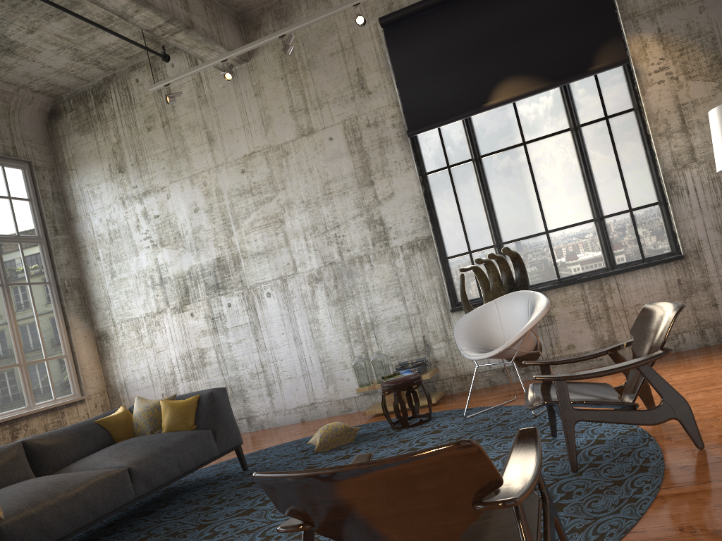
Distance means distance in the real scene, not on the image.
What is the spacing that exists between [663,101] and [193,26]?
508 centimetres

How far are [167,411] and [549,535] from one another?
413cm

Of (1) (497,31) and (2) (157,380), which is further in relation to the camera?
(2) (157,380)

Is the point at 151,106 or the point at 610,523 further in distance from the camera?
the point at 151,106

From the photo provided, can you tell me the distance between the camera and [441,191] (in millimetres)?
7395

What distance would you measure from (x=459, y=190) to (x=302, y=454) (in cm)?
350

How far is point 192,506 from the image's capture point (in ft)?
16.3

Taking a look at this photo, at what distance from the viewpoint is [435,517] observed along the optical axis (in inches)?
73.1

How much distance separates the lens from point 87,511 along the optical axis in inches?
161

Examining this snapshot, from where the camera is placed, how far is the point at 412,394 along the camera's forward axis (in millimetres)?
7120

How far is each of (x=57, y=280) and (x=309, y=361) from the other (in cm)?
381

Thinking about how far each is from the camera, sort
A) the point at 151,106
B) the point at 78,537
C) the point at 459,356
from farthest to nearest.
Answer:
the point at 151,106 → the point at 459,356 → the point at 78,537

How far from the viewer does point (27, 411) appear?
780 centimetres

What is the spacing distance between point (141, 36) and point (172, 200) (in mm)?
2098

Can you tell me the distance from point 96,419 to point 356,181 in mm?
3959

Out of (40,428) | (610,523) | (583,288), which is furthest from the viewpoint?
(40,428)

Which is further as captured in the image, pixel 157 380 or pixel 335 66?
pixel 157 380

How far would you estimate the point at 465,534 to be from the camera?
90.9 inches

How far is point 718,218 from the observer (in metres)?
6.36

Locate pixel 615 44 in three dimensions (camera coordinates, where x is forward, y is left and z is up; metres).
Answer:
(6.57, -2.68, 2.60)

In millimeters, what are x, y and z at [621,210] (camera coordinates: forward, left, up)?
(6756, -2816, 870)

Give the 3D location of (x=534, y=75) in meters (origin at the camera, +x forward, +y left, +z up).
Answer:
(6.86, -1.90, 2.36)

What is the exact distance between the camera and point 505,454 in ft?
14.1
